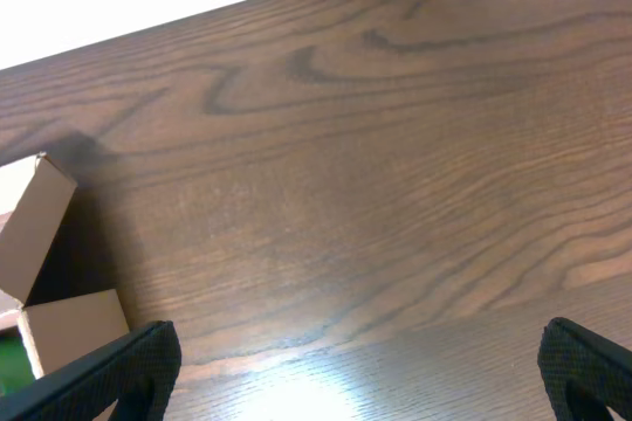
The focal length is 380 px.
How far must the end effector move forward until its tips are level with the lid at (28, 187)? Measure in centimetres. Approx. 21.0 cm
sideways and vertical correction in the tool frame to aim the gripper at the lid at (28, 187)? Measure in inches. Left: 10.5 in, then down: 1.6 in
